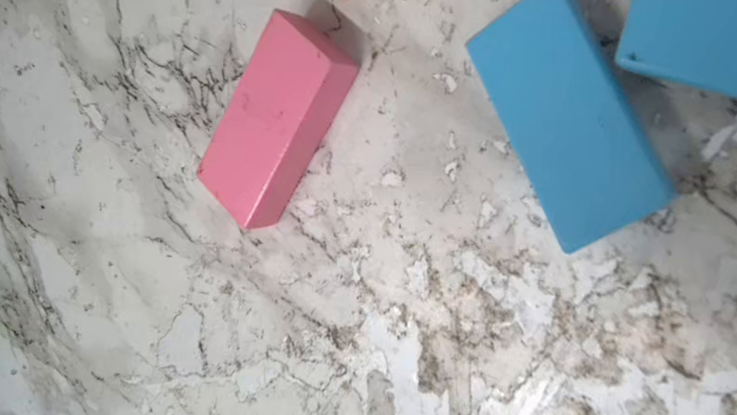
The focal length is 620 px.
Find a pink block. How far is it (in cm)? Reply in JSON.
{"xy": [281, 118], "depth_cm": 19.3}
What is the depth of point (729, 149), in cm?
14.8
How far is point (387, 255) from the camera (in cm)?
19.3
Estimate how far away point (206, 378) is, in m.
0.232
